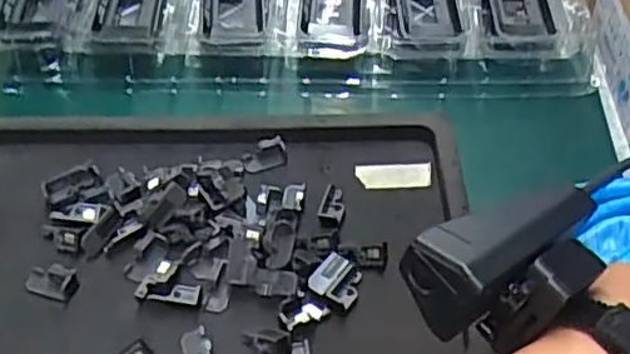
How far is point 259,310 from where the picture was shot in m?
0.32

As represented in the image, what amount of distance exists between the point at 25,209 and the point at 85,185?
28mm

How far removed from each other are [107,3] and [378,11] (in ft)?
0.54

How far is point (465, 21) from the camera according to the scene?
452mm

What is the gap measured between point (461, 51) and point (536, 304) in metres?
0.23

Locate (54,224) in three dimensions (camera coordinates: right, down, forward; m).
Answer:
(-0.116, 0.021, 0.342)

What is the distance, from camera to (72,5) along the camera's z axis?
1.513 ft

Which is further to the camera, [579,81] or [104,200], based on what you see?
[579,81]

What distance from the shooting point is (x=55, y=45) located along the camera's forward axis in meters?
0.42

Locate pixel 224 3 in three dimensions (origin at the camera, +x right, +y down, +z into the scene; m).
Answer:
(-0.055, -0.107, 0.455)

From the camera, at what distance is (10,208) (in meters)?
0.36

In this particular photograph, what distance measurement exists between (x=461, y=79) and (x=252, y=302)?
188 millimetres

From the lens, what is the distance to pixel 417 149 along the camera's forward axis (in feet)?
1.24

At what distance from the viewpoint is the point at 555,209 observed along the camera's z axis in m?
0.24

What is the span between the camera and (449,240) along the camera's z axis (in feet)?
0.74

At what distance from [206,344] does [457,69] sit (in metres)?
0.22

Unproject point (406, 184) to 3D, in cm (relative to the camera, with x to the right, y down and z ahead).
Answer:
(4.7, 0.4, 36.9)

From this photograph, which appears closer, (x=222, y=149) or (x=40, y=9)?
(x=222, y=149)

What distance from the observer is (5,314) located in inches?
12.71

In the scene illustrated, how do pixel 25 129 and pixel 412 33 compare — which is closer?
pixel 25 129

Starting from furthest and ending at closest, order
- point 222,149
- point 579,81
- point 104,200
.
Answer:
point 579,81 → point 222,149 → point 104,200

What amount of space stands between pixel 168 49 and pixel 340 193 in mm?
143

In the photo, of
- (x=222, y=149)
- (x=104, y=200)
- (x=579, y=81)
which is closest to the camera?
(x=104, y=200)
